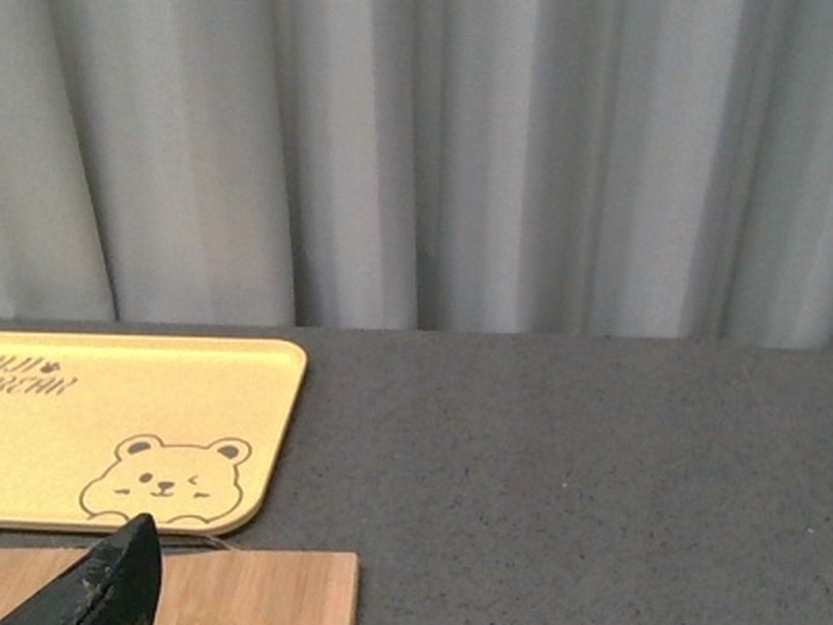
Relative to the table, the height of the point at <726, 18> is 0.26 meters.
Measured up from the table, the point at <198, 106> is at 0.20 meters.
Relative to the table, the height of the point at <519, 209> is 0.11 meters.
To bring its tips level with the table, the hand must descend 0.28 meters.
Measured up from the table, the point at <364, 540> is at 0.00 meters.
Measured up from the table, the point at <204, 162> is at 0.15 meters.
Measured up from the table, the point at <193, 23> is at 0.26 meters.
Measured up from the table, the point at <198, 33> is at 0.25 meters.
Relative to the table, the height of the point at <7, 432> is 0.00 meters.
